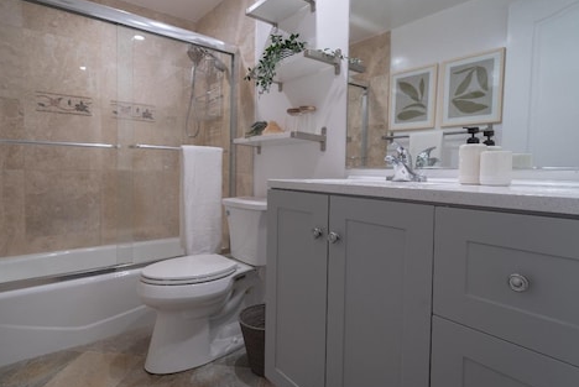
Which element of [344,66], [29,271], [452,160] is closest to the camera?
[452,160]

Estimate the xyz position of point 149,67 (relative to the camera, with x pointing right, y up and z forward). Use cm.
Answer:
(-101, 91, 215)

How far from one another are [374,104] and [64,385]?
186 cm

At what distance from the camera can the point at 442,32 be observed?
1241mm

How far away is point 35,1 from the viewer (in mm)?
1561

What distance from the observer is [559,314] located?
0.61 metres

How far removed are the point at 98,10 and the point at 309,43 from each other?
49.8 inches

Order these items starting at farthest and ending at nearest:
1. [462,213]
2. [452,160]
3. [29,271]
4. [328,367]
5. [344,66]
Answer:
[29,271] > [344,66] > [452,160] > [328,367] > [462,213]

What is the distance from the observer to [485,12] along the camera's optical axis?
1122 millimetres

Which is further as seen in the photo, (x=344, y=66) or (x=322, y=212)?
(x=344, y=66)

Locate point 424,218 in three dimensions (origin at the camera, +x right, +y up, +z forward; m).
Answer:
(0.32, -0.06, 0.79)

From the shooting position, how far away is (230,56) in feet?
7.29

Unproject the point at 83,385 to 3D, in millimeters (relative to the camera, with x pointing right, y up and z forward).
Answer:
(-917, -846, 1354)

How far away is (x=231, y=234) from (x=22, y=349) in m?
1.17

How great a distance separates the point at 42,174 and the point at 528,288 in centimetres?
269

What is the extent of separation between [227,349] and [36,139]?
1.95m

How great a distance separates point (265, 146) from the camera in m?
2.04

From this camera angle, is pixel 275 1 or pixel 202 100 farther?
pixel 202 100

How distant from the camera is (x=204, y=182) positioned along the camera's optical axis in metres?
1.99

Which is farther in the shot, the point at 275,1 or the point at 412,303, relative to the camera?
the point at 275,1

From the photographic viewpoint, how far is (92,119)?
229cm

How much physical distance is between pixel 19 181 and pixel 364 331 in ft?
7.89

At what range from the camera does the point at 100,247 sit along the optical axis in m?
2.33
